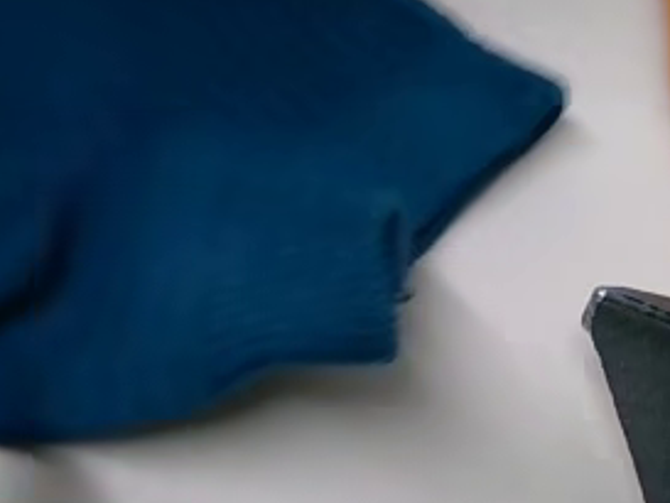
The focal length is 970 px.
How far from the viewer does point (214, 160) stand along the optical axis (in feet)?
0.415

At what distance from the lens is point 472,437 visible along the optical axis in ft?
0.361

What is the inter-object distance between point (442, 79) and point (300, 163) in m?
0.026

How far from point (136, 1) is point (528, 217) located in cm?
6.4

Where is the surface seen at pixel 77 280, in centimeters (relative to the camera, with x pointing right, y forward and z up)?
(-3.2, 11.7, -0.4)

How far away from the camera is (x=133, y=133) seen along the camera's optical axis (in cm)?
12.9

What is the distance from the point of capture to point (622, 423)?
0.106 m

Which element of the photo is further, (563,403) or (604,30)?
(604,30)

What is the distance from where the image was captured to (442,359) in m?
0.115

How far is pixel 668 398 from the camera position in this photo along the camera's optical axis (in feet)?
0.304

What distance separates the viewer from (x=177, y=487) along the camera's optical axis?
108 mm

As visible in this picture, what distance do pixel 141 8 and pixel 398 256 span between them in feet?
0.186

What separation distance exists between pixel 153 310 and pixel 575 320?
0.050m

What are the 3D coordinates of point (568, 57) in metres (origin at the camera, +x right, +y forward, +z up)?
(0.033, 0.143, 0.028)

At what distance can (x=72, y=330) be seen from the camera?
113 millimetres

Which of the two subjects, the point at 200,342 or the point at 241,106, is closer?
the point at 200,342

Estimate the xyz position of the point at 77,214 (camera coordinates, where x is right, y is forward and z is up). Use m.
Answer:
(-0.034, 0.122, 0.005)

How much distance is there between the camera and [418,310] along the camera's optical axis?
0.119 m

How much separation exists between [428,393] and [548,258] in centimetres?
2.4

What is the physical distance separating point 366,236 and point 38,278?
4.1cm

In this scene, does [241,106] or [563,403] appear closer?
[563,403]
